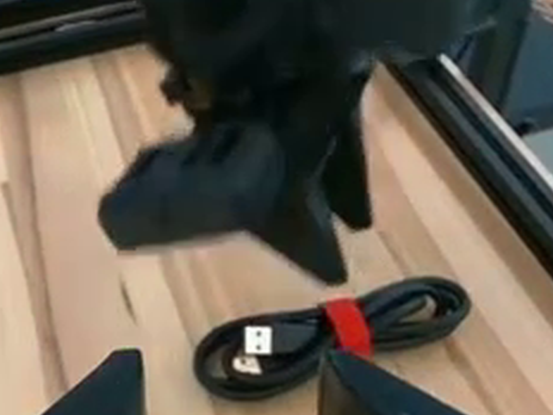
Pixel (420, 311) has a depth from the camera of 36.5 cm.
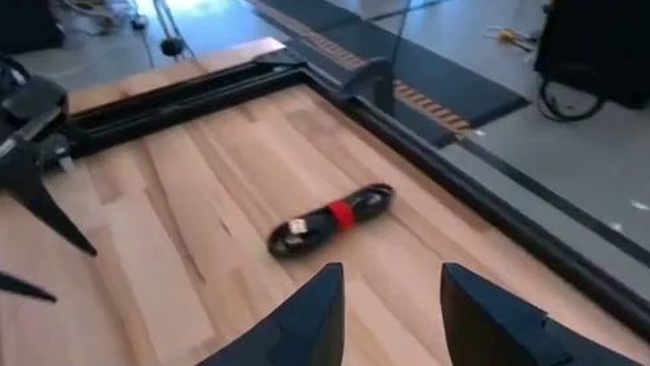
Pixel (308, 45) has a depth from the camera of 282.5 cm.
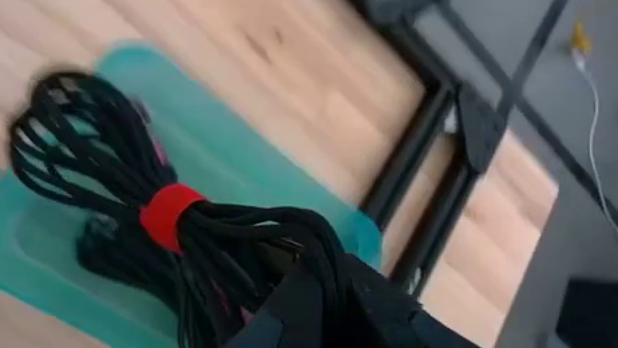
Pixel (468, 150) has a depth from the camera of 36.7 cm.
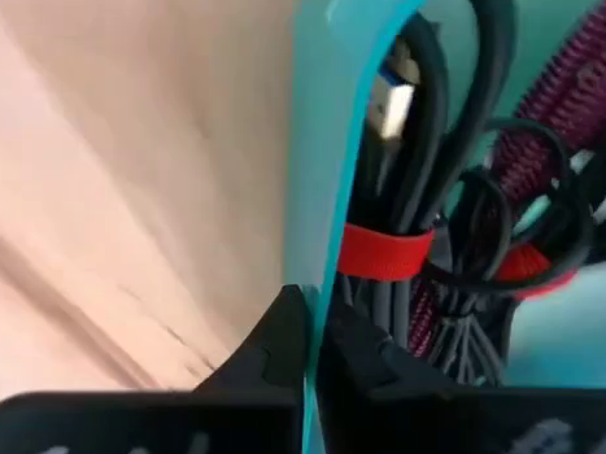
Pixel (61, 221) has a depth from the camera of 13.6 cm.
